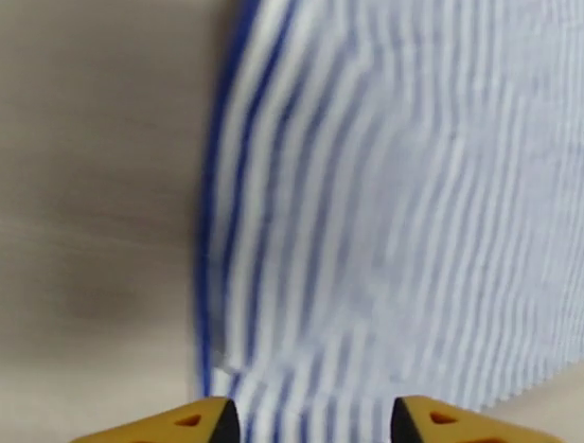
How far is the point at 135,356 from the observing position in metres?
0.114

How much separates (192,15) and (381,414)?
0.152m

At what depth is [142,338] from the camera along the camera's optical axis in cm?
11.4

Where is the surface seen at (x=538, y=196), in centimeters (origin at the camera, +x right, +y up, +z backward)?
(11.3, 1.1, -18.1)

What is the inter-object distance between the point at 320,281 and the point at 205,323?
0.038 metres

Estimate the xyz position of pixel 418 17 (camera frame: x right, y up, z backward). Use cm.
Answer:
(4.3, 7.0, -13.7)

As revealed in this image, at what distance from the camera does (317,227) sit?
0.132 meters

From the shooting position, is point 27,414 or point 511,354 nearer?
point 27,414

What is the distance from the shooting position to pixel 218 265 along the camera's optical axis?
0.121 m

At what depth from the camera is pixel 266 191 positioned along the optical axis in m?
0.123

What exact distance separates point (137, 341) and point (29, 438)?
1.98 inches

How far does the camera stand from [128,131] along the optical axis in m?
0.105

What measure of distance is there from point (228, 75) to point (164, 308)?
65 millimetres

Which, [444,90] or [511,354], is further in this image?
[511,354]

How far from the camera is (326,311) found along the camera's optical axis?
138mm

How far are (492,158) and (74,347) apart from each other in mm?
160

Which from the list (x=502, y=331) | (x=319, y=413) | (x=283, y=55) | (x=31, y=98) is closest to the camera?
(x=31, y=98)

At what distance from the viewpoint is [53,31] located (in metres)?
0.091

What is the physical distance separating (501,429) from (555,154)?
160 millimetres

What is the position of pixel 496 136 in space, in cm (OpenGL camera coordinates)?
(8.1, 3.3, -16.1)

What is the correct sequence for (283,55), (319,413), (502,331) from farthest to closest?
(502,331), (319,413), (283,55)

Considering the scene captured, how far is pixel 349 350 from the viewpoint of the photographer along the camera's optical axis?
0.145 metres

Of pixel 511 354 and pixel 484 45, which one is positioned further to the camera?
pixel 511 354
